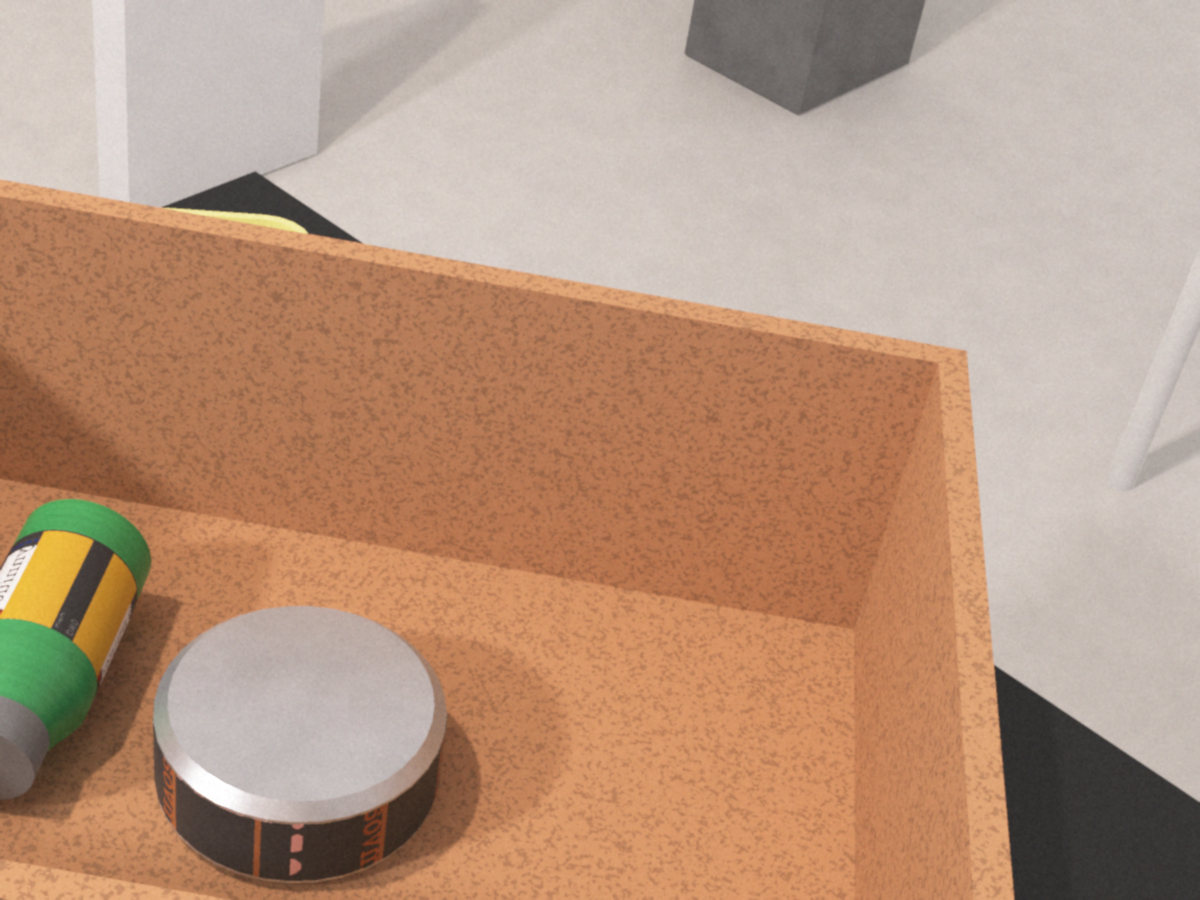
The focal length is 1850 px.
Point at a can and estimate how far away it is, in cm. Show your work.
Position in the image: (298, 743)
Edge pixels: (153, 744), (443, 744)
Size in pixels = 443 - 153 = 290 px
Real size ≈ 8.2 cm
Depth = focal length × real size / size in pixels = 1850 × 8.2 / 290 = 52.3 cm
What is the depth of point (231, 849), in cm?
52.1
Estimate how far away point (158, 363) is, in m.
0.607
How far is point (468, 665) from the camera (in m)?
0.608
